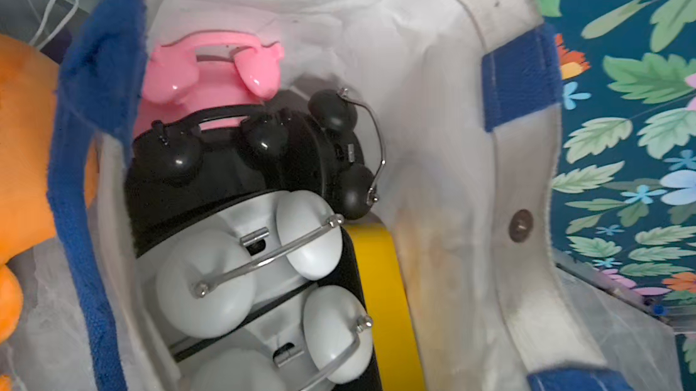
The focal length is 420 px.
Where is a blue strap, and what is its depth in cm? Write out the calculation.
Pixel: (519, 68)
Edge pixels: (504, 45), (533, 111)
Apparent span = √((533 - 504)² + (111 - 45)²) = 72 px
Real span ≈ 3.3 cm
Depth = focal length · real span / apparent span = 420 · 3.3 / 72 = 19.2 cm
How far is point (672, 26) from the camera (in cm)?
29.6
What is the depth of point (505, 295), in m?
0.186
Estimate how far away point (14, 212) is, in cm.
21.7
